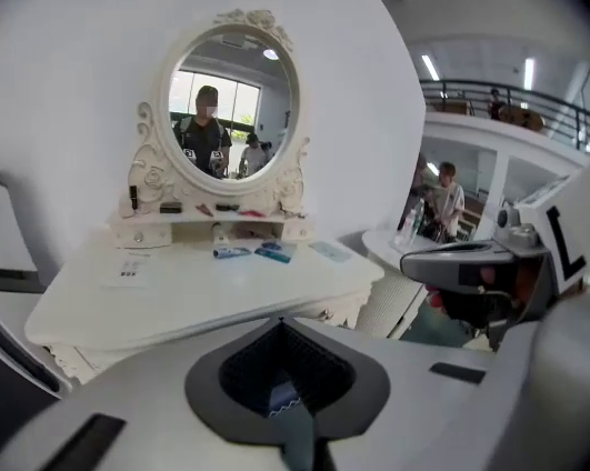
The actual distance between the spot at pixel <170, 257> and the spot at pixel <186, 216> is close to 13.3 centimetres.
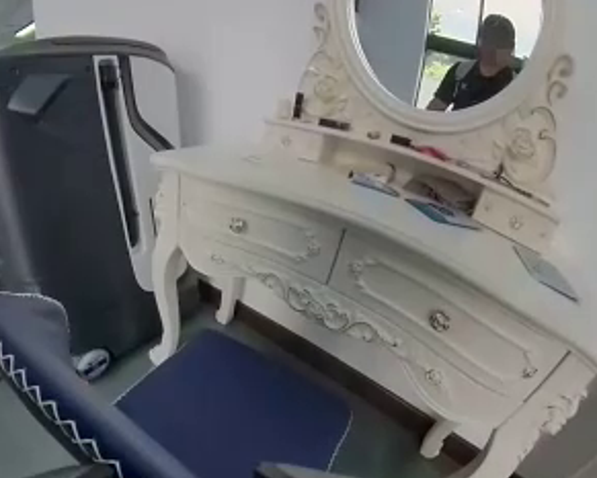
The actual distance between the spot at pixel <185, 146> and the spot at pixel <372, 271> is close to 92.5 centimetres.
